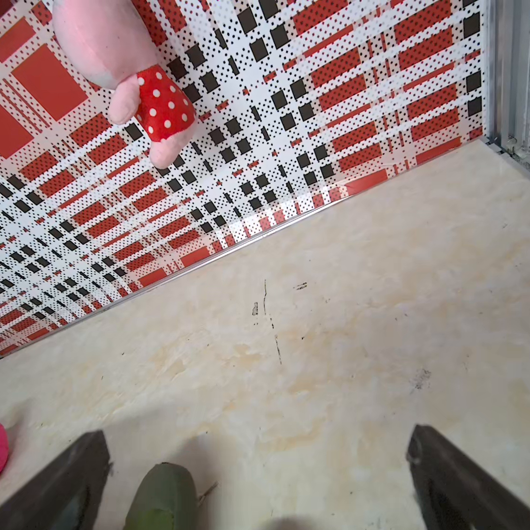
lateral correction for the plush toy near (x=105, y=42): Left
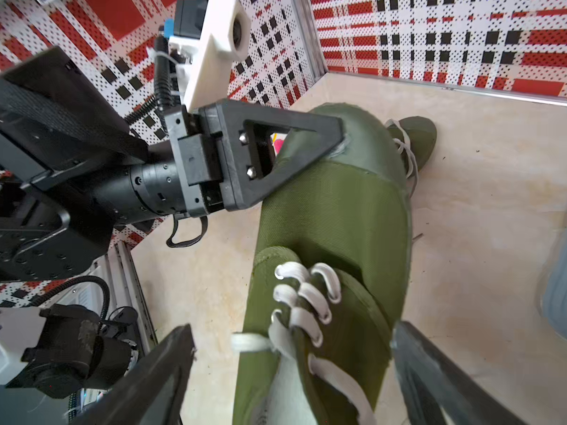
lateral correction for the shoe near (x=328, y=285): Right
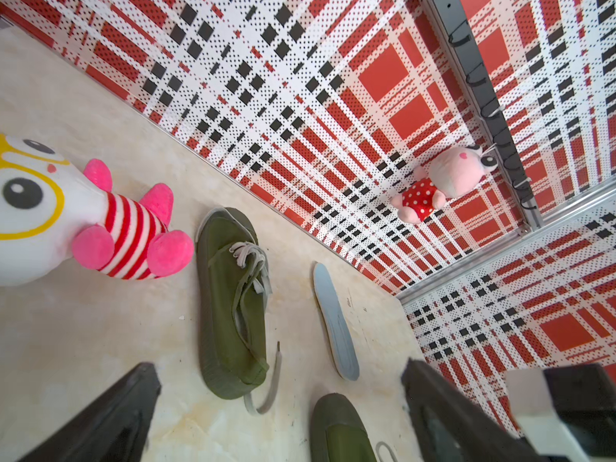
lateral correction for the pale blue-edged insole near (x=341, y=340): Right
